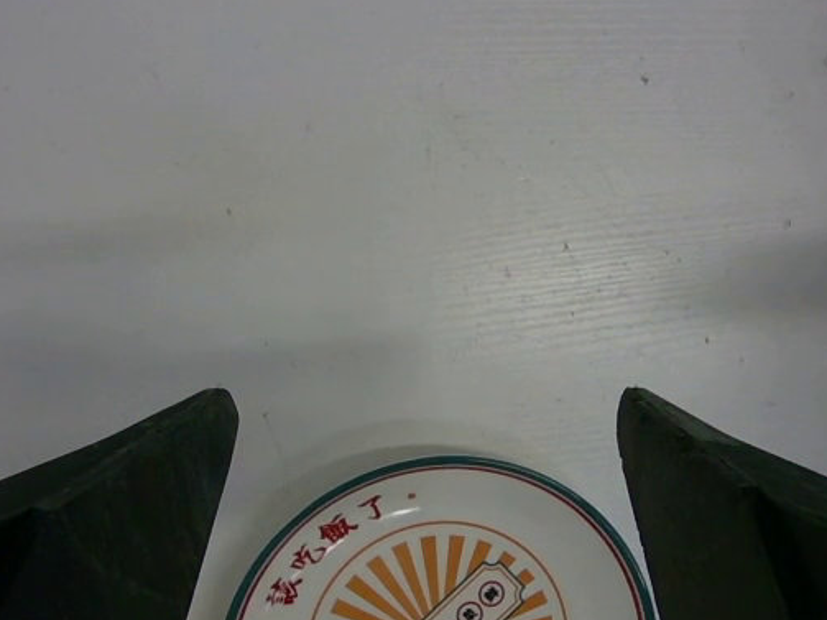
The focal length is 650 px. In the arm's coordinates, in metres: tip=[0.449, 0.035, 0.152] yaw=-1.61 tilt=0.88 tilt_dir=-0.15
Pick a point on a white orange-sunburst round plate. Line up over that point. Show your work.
White orange-sunburst round plate: at (444, 586)
Where the gripper would land: (394, 363)
Error right in the picture: about 0.023 m
Error up in the picture: about -0.104 m
Picture right, in the arm's axes = (cos(yaw), sin(yaw)) = (cos(-1.61), sin(-1.61)) = (-0.039, -0.999)
Picture up, in the arm's axes = (-sin(yaw), cos(yaw)) = (0.999, -0.039)
Move = error right * picture right + error up * picture up = 0.023 * (-0.039, -0.999) + (-0.104) * (0.999, -0.039) = (-0.105, -0.019) m
New position = tip + move = (0.449, 0.035) + (-0.105, -0.019) = (0.344, 0.016) m
Length of the move = sqrt((-0.105)^2 + (-0.019)^2) = 0.107 m
Lined up before the move (within 0.02 m)? 0.107 >= 0.02, so no
